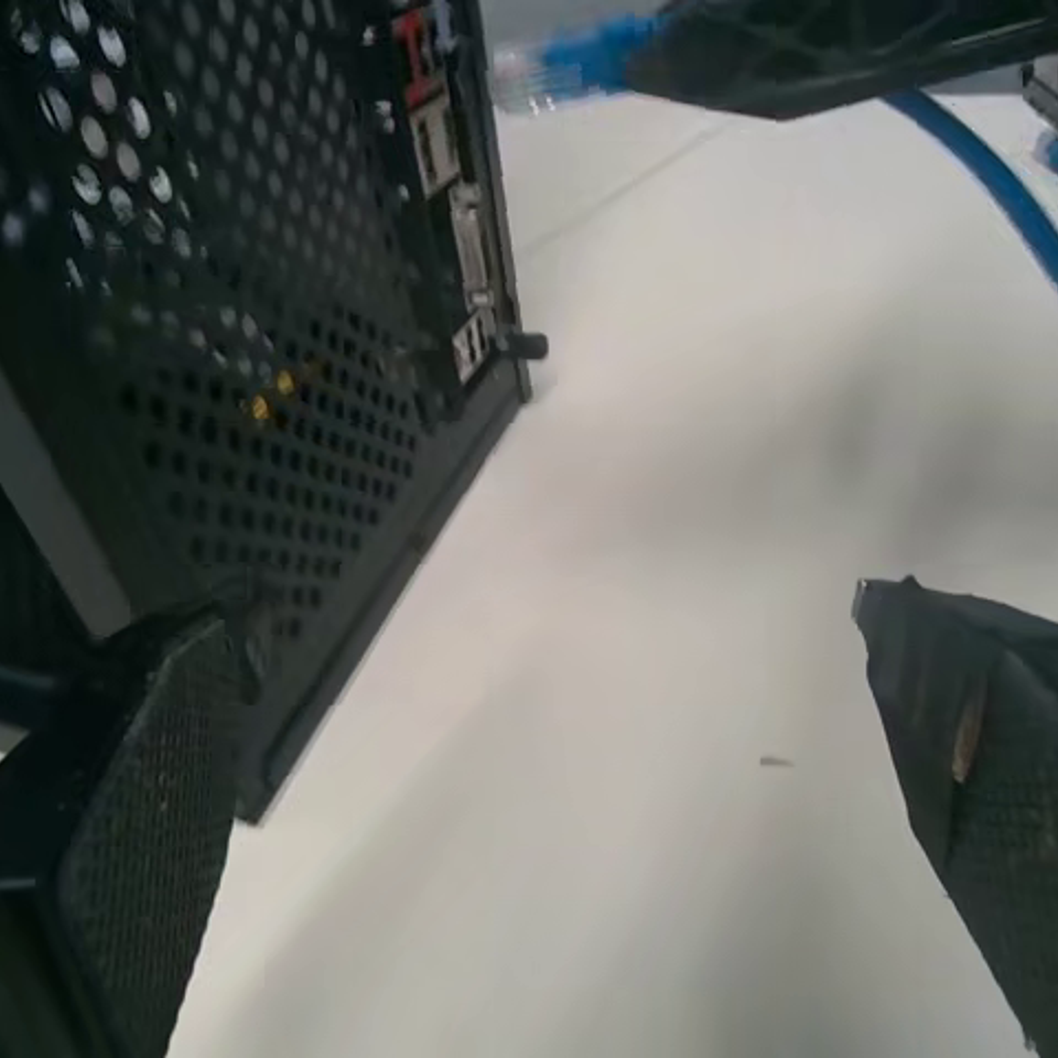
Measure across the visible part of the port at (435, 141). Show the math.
Physical span ≈ 2.1 cm
Edge pixels: (429, 105), (444, 187)
Span in the image = √((444 − 429)² + (187 − 105)²) = 83 px
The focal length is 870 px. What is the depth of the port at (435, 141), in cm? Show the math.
Depth = focal length × physical span ÷ span in the image = 870 × 2.1 ÷ 83 = 22.0 cm
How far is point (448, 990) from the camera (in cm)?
15.4
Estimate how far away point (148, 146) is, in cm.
14.6
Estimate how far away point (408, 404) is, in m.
0.238
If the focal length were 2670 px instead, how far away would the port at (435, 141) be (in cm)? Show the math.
Depth = focal length × physical span ÷ span in the image = 2670 × 2.1 ÷ 83 = 67.6 cm
